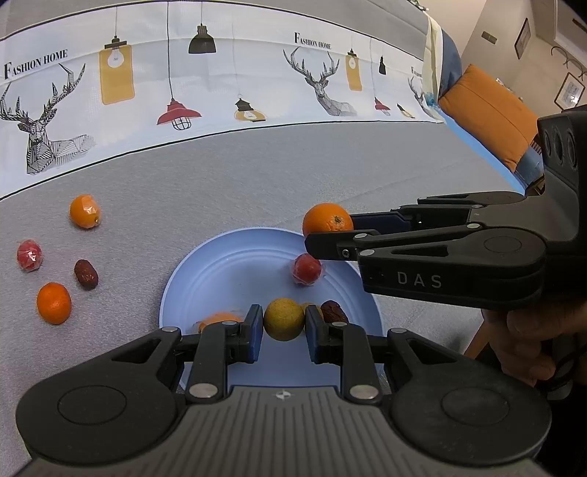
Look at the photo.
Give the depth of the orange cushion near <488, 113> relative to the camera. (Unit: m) 0.958 metres
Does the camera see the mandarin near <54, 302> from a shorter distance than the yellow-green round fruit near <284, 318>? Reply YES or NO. NO
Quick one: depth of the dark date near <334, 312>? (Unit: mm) 241 millimetres
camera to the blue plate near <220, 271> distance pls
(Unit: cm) 25.4 centimetres
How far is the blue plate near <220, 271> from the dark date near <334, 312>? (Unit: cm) 11.3 centimetres
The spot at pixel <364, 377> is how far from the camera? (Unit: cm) 6.6 centimetres
